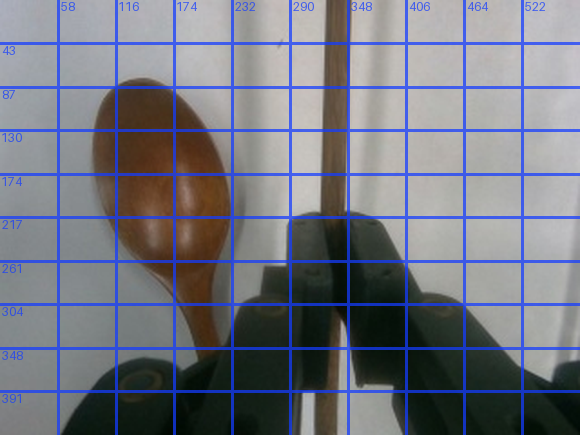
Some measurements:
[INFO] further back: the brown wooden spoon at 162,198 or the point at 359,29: The point at 359,29
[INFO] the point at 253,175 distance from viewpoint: 14.8 centimeters
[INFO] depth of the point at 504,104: 16.0 centimeters
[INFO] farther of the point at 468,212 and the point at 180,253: The point at 468,212
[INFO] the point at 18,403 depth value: 14.4 centimeters
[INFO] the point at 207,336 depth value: 14.0 centimeters
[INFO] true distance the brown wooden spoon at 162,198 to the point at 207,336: 5.1 centimeters
